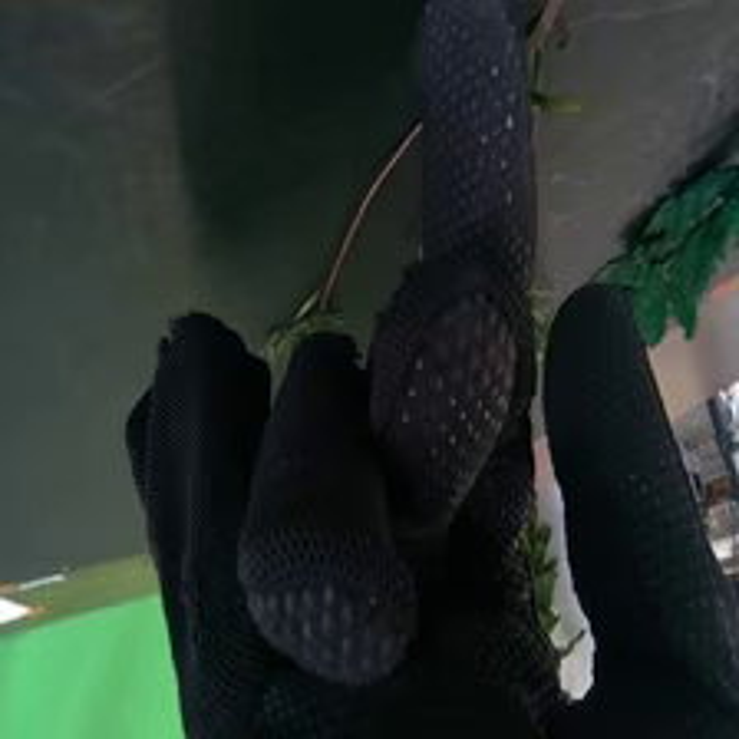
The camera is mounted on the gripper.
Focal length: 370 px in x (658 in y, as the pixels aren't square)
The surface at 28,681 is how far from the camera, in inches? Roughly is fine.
38 inches

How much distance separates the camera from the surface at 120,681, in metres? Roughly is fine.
1.00 metres

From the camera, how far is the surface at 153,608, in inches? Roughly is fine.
42 inches

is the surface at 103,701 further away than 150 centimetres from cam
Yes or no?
No

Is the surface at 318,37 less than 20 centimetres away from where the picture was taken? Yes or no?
Yes

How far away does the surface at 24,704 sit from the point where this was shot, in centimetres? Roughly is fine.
95 centimetres

